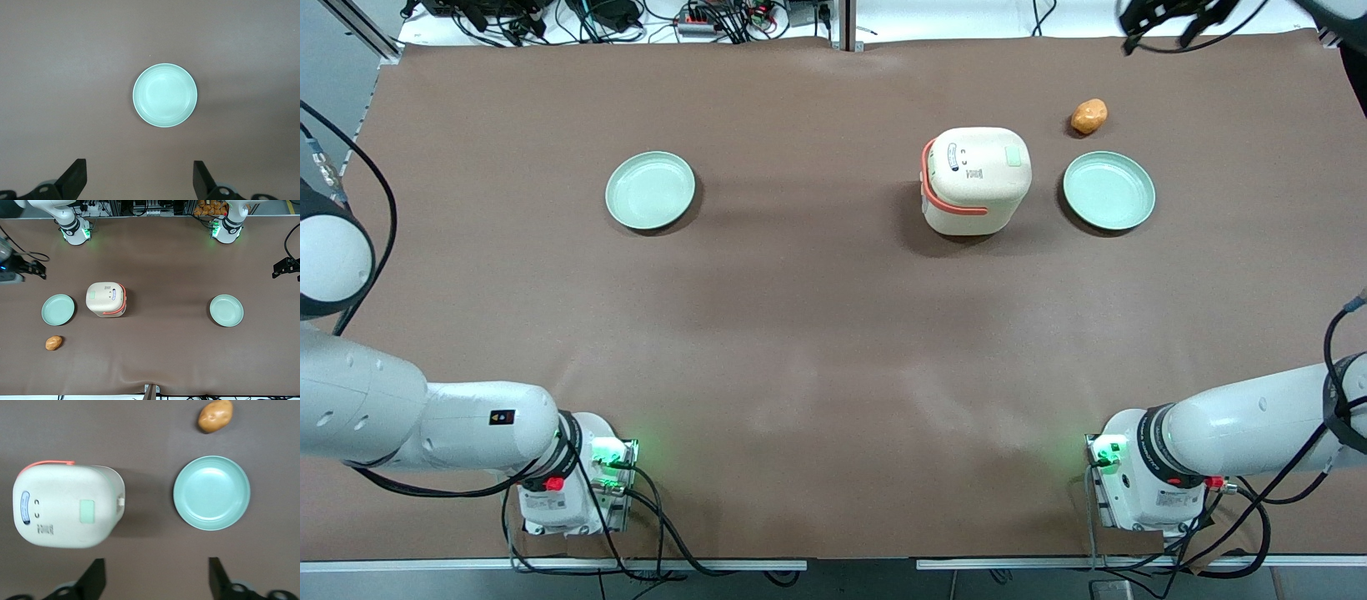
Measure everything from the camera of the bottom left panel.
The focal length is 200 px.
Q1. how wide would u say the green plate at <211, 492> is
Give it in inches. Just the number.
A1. 8.0

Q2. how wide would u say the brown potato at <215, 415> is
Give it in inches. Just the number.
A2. 2.6

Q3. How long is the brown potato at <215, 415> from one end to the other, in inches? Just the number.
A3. 3.7

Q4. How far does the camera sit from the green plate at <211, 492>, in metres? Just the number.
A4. 0.546

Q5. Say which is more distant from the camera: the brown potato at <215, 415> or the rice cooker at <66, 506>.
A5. brown potato

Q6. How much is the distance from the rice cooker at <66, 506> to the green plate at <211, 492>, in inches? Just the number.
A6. 13.7

